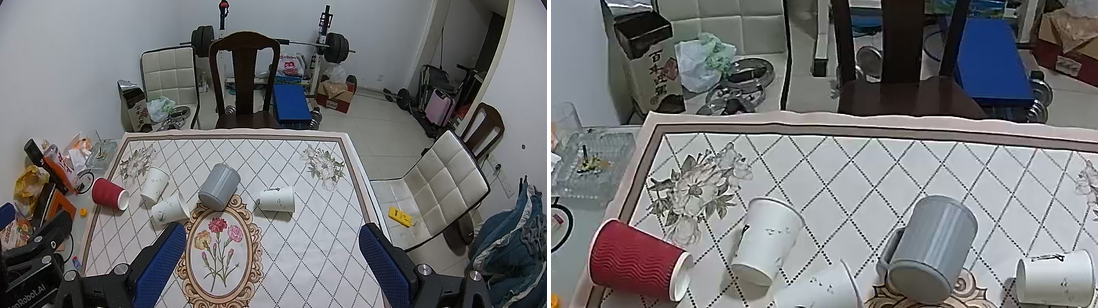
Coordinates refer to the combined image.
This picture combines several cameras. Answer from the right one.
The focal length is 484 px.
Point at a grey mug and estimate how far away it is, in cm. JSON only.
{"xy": [931, 249], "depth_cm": 50.6}
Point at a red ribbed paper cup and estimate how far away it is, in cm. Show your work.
Position in the image: (639, 270)
Edge pixels: (631, 294), (649, 234)
Apparent size = √((649 - 631)² + (294 - 234)²) = 63 px
True size ≈ 7.5 cm
Distance = focal length × true size / apparent size = 484 × 7.5 / 63 = 57.6 cm
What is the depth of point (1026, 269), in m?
0.504
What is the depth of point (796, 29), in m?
2.334
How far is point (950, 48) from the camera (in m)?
1.291
